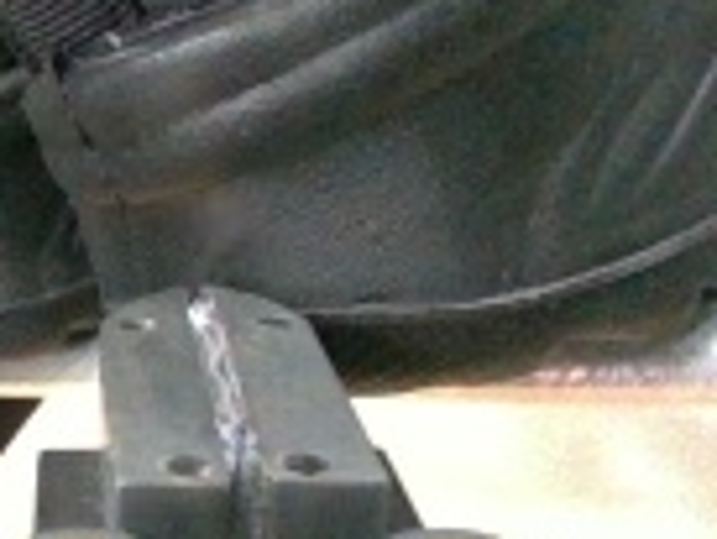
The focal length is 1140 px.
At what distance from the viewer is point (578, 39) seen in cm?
12.5

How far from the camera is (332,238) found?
116 millimetres

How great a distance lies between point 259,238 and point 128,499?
0.047 meters

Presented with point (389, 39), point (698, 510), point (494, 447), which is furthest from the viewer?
point (494, 447)

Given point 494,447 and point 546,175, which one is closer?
point 546,175

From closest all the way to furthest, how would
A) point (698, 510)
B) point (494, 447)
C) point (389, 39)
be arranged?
1. point (389, 39)
2. point (698, 510)
3. point (494, 447)

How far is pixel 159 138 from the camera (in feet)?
0.418

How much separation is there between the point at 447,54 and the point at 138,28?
0.034m

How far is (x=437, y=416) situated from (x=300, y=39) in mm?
326

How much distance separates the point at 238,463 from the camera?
0.082 meters

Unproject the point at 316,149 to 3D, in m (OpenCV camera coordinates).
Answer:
(-0.005, -0.013, 0.128)

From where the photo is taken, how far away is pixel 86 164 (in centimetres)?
12.1

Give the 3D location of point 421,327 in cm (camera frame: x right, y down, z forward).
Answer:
(0.6, 0.6, 12.0)

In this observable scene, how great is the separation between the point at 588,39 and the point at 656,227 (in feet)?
0.072

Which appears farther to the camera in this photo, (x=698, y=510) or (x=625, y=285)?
(x=698, y=510)

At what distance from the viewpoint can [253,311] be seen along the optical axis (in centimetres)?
11.1

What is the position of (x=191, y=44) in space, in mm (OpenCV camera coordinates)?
(-18, -24, 123)

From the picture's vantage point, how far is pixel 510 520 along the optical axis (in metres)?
0.378

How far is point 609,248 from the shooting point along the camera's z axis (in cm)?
13.3

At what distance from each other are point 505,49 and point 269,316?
3.8 centimetres

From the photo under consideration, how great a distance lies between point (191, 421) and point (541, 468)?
12.42 inches

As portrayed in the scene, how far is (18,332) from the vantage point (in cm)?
16.4
